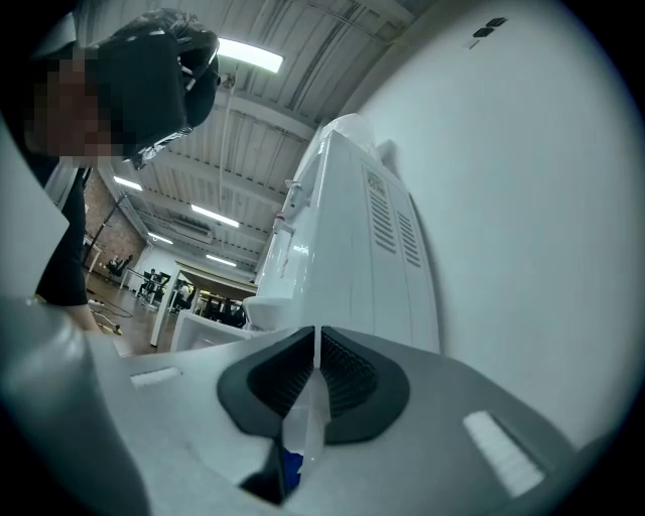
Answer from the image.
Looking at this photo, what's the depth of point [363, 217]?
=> That's 0.7 ft.
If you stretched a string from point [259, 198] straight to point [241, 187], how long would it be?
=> About 1.3 ft, straight-line.
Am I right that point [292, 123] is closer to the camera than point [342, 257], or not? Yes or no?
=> no
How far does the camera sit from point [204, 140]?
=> 6.2 ft.
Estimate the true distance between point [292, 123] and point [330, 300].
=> Just about 7.3 ft.
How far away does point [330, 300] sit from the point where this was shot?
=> Its depth is about 0.4 ft.
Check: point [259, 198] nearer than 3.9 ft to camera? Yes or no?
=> no
